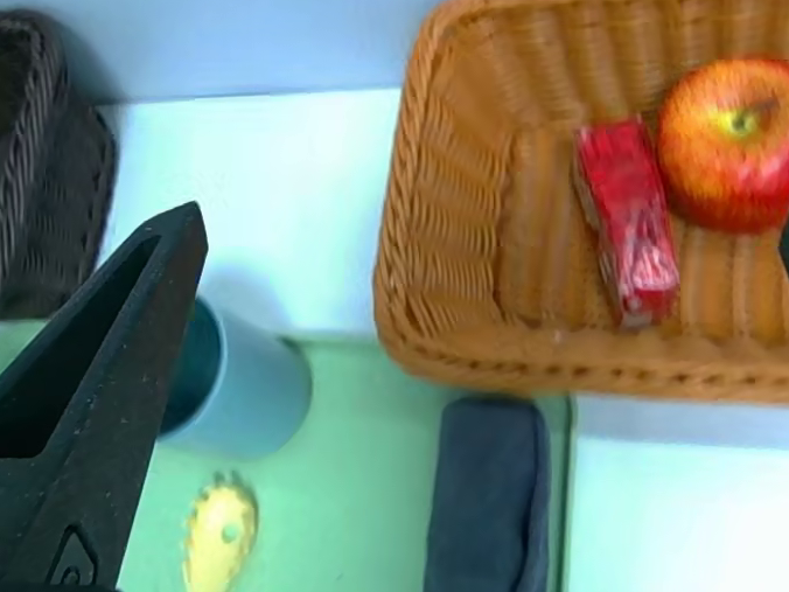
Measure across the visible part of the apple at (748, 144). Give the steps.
Real size ≈ 7.7 cm
Endpoints: (748, 58), (748, 232)
Size in pixels = 232 - 58 = 174 px
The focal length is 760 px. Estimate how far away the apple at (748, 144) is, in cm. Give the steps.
Depth = focal length · real size / size in pixels = 760 · 7.7 / 174 = 33.6 cm
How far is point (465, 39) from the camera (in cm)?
38.5
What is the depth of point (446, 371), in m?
0.32
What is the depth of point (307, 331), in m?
0.44
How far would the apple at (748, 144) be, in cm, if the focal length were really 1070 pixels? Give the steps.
Depth = focal length · real size / size in pixels = 1070 · 7.7 / 174 = 47.4 cm
